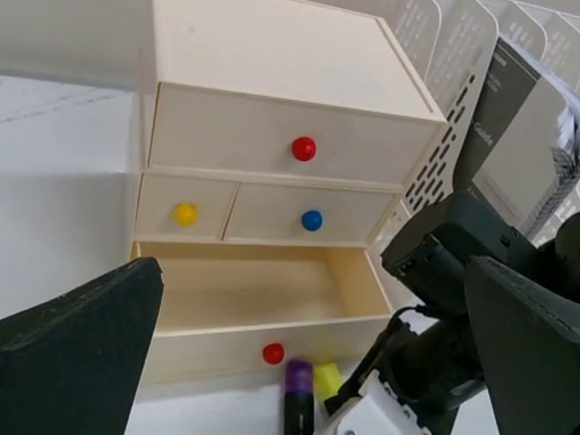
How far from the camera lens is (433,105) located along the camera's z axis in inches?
16.66

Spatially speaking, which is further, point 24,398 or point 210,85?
point 210,85

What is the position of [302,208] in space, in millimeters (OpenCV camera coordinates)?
(12, -8, 460)

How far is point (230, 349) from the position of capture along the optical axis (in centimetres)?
44.3

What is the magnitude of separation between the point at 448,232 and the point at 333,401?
6.01 inches

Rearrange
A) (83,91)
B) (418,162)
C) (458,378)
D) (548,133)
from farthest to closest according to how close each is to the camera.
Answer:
(83,91)
(548,133)
(418,162)
(458,378)

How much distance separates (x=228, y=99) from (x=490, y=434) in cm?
41.2

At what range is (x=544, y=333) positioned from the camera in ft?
0.304

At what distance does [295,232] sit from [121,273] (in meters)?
0.354

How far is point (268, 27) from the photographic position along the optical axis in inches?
16.95

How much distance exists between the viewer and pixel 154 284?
0.151 meters

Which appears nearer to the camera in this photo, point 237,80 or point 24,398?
point 24,398

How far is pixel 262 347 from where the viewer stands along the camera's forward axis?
0.456 meters

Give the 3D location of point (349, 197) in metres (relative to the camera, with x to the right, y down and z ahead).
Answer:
(0.053, -0.018, 0.461)

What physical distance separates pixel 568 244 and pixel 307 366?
0.269 m

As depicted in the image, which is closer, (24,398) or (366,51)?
(24,398)

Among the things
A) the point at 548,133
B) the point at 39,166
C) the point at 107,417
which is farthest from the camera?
the point at 39,166

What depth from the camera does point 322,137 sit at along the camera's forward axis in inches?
15.79

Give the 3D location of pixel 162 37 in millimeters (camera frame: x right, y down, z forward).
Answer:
(-89, -127, 373)

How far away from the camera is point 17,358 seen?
0.088m

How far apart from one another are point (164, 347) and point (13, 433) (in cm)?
33.7

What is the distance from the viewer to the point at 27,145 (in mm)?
592

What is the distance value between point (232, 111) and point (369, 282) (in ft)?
0.778
